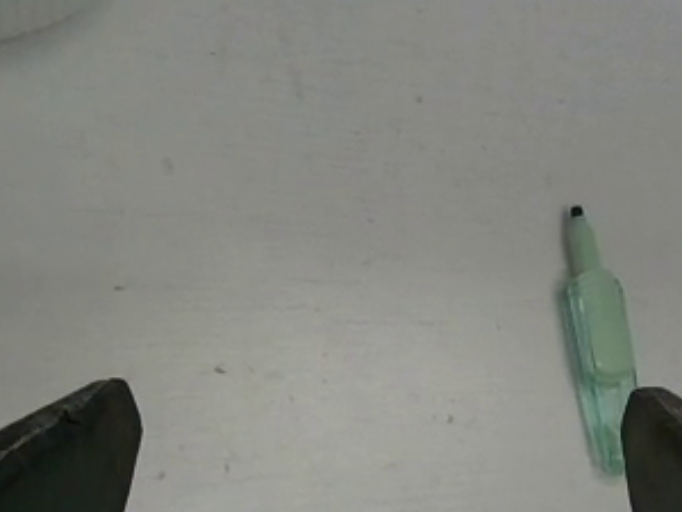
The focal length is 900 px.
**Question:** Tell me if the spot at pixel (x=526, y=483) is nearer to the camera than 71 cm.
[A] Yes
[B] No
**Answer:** A

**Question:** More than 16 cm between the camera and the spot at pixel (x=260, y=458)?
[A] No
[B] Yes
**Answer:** B

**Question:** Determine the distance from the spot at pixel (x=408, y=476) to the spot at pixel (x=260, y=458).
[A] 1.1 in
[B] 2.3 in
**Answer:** B

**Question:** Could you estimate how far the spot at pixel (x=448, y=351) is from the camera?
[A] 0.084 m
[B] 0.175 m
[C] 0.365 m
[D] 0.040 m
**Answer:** C

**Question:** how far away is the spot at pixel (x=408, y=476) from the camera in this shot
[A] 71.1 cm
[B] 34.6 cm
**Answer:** B

